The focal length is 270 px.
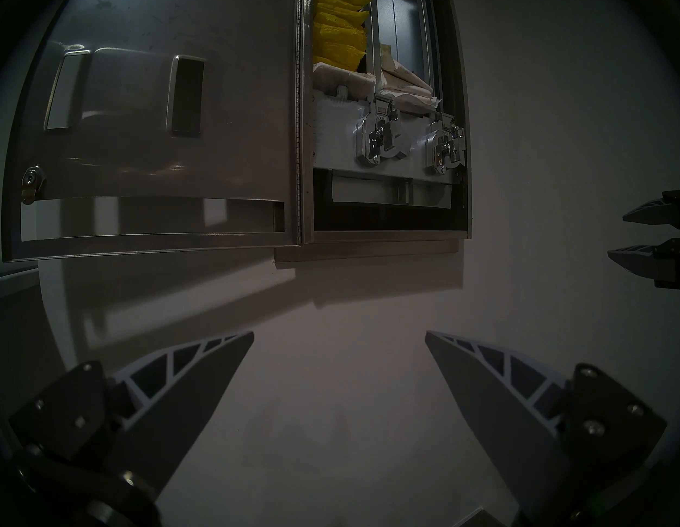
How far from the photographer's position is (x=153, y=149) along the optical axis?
0.227m

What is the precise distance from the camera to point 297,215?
1.006 feet

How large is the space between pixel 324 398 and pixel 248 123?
15.34 inches

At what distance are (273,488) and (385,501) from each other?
0.265m

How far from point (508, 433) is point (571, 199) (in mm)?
885

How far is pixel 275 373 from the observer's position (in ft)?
1.172

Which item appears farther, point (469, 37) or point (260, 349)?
point (469, 37)

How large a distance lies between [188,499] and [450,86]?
774 millimetres

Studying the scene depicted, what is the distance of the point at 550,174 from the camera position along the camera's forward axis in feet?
2.007

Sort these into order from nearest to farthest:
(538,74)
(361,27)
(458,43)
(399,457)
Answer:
1. (361,27)
2. (458,43)
3. (399,457)
4. (538,74)

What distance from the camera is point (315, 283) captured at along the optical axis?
0.374m

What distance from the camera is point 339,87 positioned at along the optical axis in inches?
12.84

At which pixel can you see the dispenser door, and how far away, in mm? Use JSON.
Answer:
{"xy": [153, 142], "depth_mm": 226}

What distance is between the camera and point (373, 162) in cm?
34.4

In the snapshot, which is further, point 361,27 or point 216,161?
point 361,27

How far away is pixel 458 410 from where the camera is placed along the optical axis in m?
0.542

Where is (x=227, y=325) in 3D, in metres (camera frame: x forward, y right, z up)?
(0.325, -0.142, -0.079)

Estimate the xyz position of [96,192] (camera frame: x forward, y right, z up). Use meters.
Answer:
(0.202, -0.220, 0.064)
